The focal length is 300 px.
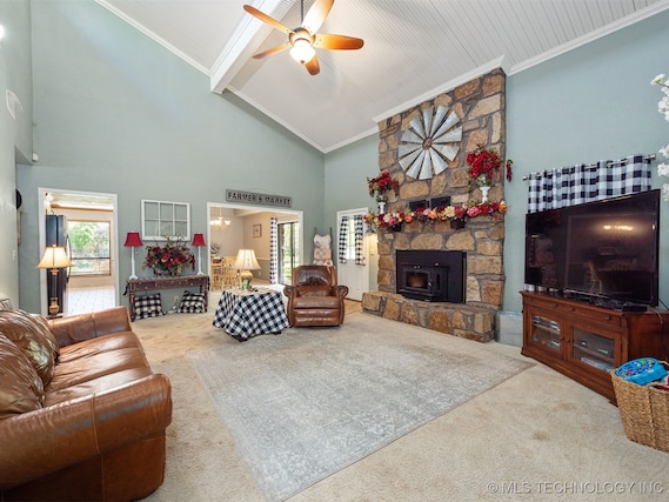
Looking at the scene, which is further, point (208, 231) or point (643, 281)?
point (208, 231)

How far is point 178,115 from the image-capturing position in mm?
5319

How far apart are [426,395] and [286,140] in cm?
590

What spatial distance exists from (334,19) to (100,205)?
8020 millimetres

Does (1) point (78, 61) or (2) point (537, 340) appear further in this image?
(1) point (78, 61)

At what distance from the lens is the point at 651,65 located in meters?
2.94

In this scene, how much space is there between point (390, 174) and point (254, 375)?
13.2ft

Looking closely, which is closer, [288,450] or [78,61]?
[288,450]

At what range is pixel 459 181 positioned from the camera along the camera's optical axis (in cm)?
437

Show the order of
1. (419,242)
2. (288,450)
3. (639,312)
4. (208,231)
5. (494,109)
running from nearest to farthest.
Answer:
(288,450)
(639,312)
(494,109)
(419,242)
(208,231)

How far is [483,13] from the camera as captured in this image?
10.9ft

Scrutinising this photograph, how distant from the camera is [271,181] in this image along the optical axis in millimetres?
6558

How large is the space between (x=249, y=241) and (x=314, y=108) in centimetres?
623

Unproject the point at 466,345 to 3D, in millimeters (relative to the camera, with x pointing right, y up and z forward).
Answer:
(1571, -1127, 3691)

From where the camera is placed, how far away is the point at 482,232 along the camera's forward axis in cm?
416

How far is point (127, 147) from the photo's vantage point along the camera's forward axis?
4878 mm

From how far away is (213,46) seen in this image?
488 cm

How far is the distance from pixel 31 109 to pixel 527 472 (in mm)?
6540

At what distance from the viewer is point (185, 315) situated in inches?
201

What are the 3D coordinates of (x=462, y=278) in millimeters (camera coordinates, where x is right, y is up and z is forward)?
(1811, -384, 4370)

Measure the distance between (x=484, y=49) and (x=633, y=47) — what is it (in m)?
1.37

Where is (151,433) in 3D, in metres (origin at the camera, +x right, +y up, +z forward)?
(-0.79, -0.78, 1.28)

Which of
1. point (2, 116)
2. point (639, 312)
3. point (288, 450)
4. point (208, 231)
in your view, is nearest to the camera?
point (288, 450)
